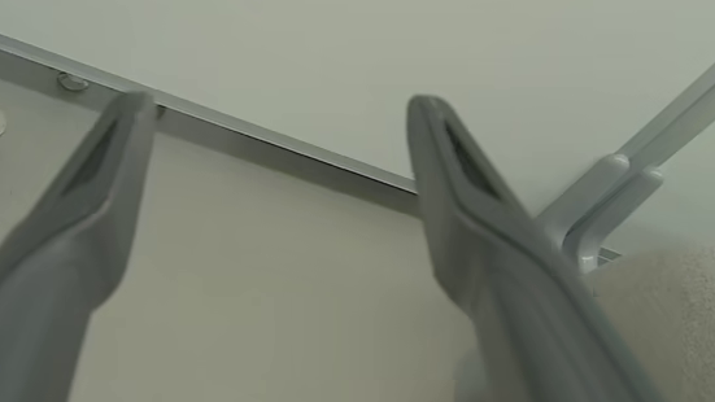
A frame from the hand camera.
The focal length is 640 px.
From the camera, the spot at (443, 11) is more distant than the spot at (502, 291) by 0.594 metres.
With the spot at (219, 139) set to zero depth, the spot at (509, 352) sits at -0.755 metres.
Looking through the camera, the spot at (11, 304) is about 0.065 metres away.
